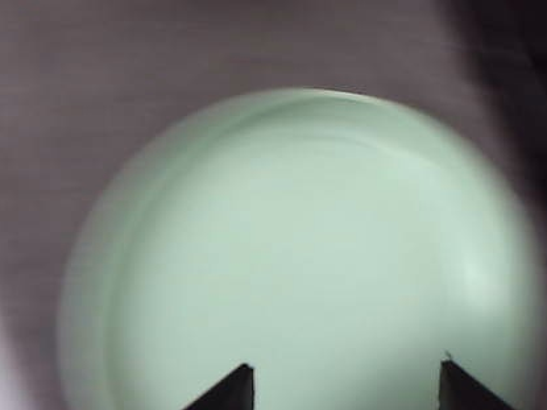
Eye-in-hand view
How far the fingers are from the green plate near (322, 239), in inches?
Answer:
7
